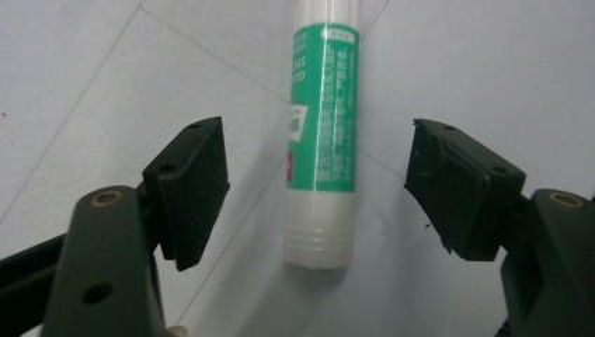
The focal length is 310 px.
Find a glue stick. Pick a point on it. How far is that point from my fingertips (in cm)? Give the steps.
Where the fingertips would meet: at (311, 155), depth: about 10.8 cm
Glue stick: at (323, 149), depth: about 10.3 cm
Forward = object depth - fingertip depth = 10.3 - 10.8 = -0.5 cm
Right of the fingertips: about 0.4 cm
Down from the fingertips: about -0.2 cm
Straight-line distance = sqrt(forward^2 + right^2 + down^2) = sqrt((-0.5)^2 + 0.4^2 + (-0.2)^2) = 0.7 cm
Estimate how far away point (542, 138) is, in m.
0.120
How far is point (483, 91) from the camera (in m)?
0.122
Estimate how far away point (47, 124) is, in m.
0.137
